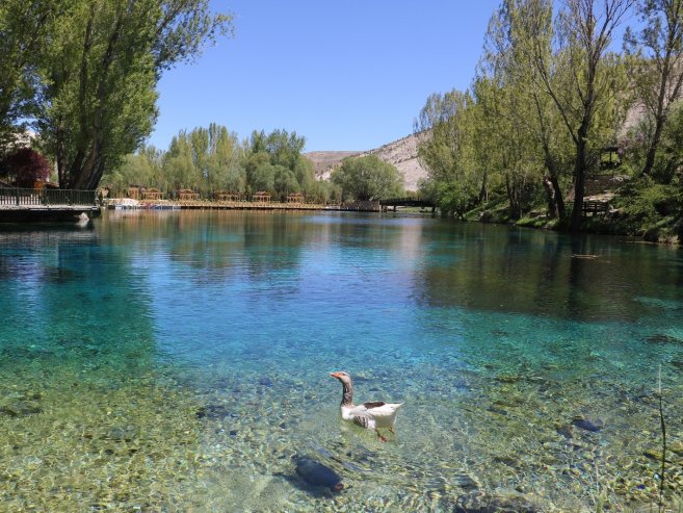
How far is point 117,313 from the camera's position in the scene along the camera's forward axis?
12.7m

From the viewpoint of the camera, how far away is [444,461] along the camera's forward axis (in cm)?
595

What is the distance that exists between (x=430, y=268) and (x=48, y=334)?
1516cm

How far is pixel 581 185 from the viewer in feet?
139

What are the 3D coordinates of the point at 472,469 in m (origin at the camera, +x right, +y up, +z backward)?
(1.35, -2.21, -5.78)

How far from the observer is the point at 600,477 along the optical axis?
5.67 metres

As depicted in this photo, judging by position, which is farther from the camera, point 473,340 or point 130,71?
point 130,71

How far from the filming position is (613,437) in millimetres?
6582

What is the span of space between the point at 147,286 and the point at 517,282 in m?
12.0

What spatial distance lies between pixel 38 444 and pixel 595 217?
45180mm

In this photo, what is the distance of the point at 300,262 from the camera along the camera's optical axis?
2399cm

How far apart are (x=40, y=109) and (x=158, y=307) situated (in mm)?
33923

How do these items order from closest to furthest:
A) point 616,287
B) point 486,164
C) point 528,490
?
point 528,490 → point 616,287 → point 486,164

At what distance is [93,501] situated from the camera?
4.96 metres

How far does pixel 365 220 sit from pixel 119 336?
6779 centimetres

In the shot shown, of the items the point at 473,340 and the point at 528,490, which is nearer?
the point at 528,490

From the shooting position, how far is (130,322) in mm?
11941

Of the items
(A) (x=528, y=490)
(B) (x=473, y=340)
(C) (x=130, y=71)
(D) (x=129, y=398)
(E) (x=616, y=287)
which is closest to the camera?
(A) (x=528, y=490)

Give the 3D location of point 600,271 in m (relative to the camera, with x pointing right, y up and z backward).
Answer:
(9.98, -0.56, -21.69)

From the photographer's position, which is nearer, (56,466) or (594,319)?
(56,466)

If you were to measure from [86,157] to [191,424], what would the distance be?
152ft

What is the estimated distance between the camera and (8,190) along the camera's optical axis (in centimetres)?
3859

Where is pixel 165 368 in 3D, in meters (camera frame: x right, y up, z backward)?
(-2.79, -1.78, -8.73)
